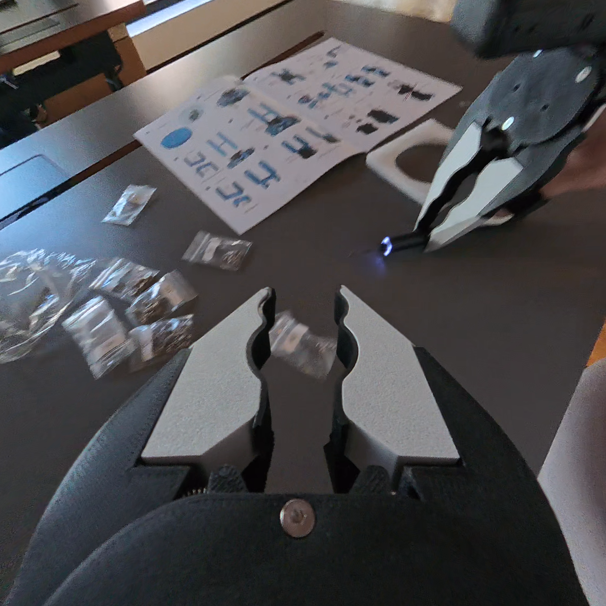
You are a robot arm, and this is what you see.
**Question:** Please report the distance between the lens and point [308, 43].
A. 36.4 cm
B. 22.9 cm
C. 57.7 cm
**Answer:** C

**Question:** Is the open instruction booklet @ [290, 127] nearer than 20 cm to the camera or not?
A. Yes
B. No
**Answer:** B

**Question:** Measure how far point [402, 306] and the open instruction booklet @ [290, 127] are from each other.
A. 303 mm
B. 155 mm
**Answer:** A

